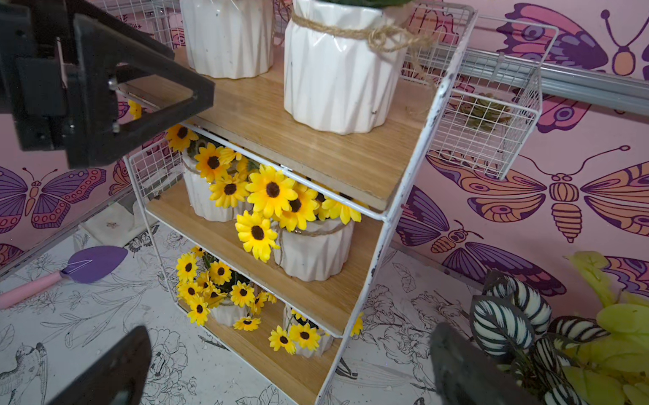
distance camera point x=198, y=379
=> 17.9 in
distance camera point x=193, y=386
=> 17.6 in
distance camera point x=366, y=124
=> 8.4 in
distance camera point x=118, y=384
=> 3.0 in
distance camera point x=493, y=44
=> 17.2 in
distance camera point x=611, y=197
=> 19.2 in
